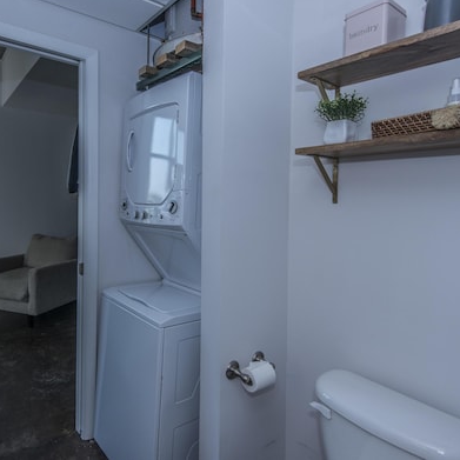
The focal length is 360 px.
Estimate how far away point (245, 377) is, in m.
1.236
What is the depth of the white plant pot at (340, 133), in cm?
116.2
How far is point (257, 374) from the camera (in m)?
1.239
